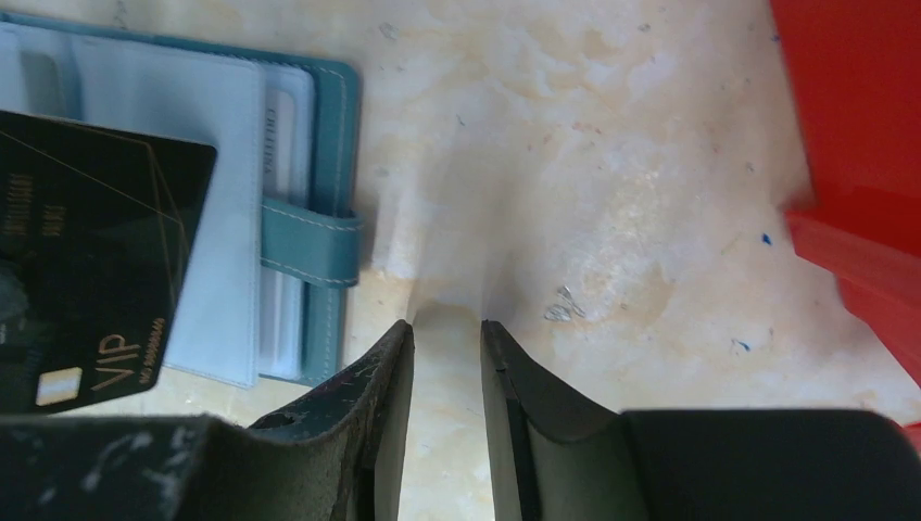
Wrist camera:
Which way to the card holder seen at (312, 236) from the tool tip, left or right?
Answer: Left
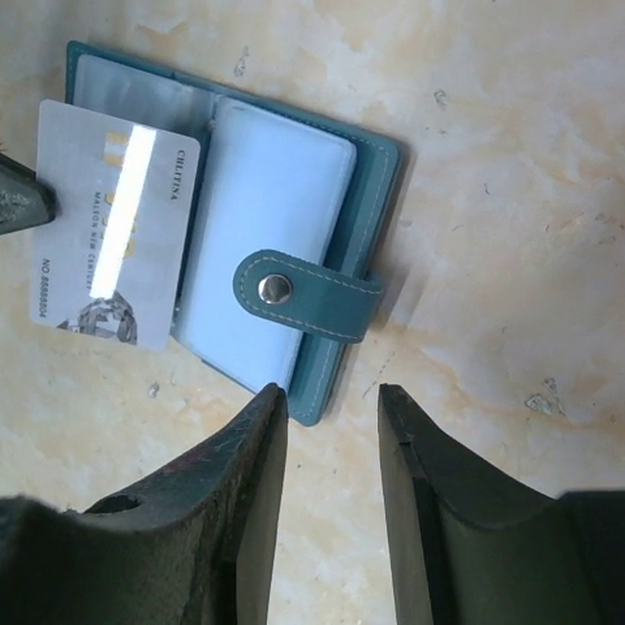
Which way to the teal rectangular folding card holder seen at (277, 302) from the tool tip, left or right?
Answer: Left
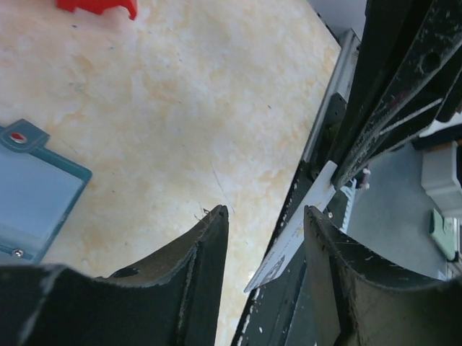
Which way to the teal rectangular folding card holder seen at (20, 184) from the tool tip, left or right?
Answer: Left
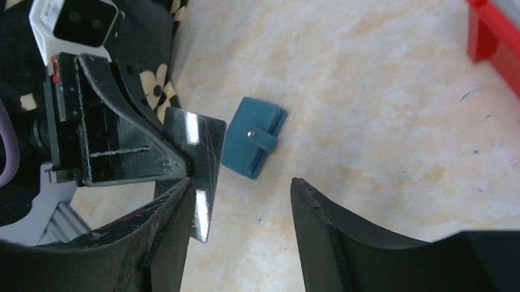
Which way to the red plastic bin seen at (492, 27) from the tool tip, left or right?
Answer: Right
